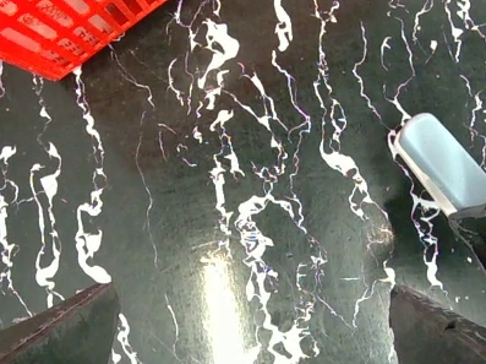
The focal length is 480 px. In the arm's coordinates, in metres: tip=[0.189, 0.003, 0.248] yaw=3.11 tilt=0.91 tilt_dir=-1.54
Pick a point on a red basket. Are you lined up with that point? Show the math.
Red basket: pixel (38, 0)
Where the gripper would land if it went straight down: (274, 268)
Error right in the picture ≈ -0.144 m
Error up in the picture ≈ 0.168 m
Picture right, in the arm's axes = (cos(yaw), sin(yaw)) = (cos(3.11), sin(3.11)) = (-1.000, 0.032)
Picture up, in the arm's axes = (-sin(yaw), cos(yaw)) = (-0.032, -1.000)
Move = error right * picture right + error up * picture up = -0.144 * (-1.000, 0.032) + 0.168 * (-0.032, -1.000) = (0.139, -0.173) m
Target = tip + move = (0.189, 0.003) + (0.139, -0.173) = (0.328, -0.170) m
Distance to move = sqrt(0.139^2 + (-0.173)^2) = 0.222 m
Lined up (within 0.02 m)? 0.222 >= 0.02, so no
